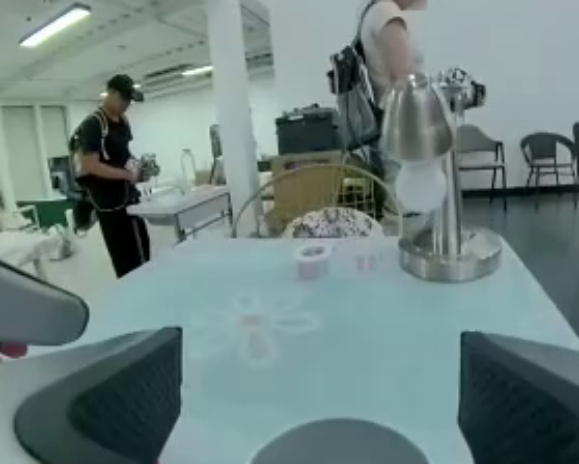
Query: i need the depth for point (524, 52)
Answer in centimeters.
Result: 222.5 centimeters
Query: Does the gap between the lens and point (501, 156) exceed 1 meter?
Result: yes
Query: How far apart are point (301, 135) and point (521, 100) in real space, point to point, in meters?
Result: 2.171 meters
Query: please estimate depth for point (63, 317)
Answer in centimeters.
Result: 12.8 centimeters
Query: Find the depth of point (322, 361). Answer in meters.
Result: 0.283 meters
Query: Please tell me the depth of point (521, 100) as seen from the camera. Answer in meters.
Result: 2.367 meters
